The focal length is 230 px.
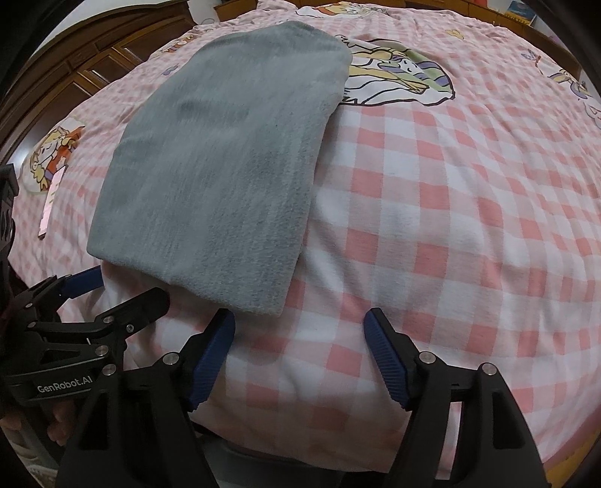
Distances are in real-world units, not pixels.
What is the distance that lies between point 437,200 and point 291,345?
4.09 inches

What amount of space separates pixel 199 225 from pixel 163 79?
51.4cm

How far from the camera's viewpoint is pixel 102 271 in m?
0.132

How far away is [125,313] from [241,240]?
78 mm

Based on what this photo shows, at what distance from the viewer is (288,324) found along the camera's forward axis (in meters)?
0.106

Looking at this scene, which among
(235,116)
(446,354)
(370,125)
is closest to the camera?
(446,354)

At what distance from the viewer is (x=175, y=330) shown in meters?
0.115

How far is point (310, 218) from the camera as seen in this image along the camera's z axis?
0.374 ft

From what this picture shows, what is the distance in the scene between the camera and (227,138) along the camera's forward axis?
10.6cm

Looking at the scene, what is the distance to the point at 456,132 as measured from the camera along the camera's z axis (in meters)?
0.125

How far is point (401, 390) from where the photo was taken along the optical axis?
63mm

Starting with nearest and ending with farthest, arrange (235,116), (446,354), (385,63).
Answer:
(446,354) < (235,116) < (385,63)

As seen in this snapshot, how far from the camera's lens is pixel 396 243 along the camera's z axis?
3.97 inches

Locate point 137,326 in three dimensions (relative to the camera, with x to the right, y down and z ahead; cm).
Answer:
(-8.8, 4.0, 9.7)

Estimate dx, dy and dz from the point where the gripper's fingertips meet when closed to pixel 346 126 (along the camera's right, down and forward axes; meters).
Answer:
(0.028, -0.119, 0.004)

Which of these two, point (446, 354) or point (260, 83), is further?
point (260, 83)

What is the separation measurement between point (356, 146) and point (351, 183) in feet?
0.100

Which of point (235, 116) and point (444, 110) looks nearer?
point (235, 116)

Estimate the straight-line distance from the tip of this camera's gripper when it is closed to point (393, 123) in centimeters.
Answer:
13.8

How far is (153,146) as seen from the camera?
11.3 centimetres

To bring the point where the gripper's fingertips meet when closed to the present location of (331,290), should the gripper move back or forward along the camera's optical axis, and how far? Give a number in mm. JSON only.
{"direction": "back", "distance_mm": 26}

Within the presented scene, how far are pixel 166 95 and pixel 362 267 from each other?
0.174 m

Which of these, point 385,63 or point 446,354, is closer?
point 446,354

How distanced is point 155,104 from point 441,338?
0.226 metres

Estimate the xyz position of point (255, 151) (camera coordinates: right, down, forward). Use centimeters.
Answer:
(-2.1, -4.7, 9.9)

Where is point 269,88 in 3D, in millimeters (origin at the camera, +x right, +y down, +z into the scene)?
(-19, -98, 112)

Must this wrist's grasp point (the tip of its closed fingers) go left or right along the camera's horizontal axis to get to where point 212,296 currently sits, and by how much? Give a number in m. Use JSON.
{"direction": "left", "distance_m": 0.037}
